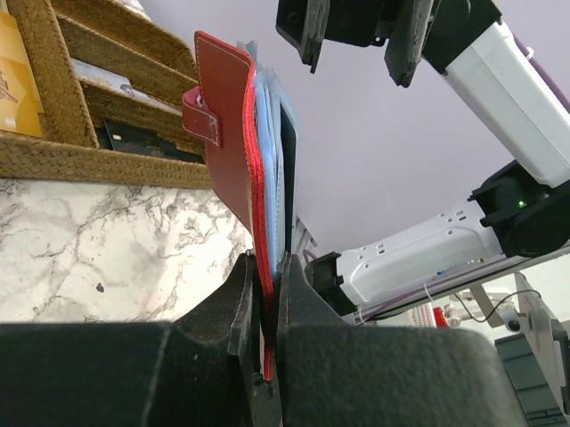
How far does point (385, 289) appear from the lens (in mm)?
457

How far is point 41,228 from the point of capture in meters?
0.317

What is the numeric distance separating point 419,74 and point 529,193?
345 mm

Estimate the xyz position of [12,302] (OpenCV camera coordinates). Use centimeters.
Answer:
(-21.8, 6.7, 27.3)

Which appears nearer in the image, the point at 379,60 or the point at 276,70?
the point at 379,60

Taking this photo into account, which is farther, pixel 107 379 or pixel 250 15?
pixel 250 15

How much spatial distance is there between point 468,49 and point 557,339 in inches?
22.71

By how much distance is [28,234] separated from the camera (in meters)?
0.305

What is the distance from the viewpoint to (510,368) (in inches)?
91.67

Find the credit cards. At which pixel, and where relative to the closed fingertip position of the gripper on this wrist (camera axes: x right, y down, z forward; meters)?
(272, 160), offset (0.002, -0.035, -0.050)

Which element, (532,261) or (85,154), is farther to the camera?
(532,261)

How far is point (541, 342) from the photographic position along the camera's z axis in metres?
0.711

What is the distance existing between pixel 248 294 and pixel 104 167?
12.89 inches

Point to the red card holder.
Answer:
[227,133]

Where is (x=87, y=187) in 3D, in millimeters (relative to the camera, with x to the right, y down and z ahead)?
(-218, -33, 377)

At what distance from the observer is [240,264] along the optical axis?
0.125 metres

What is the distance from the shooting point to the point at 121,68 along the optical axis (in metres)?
0.471

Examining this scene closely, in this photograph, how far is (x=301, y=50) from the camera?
156mm

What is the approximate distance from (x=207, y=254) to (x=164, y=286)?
10.1 cm
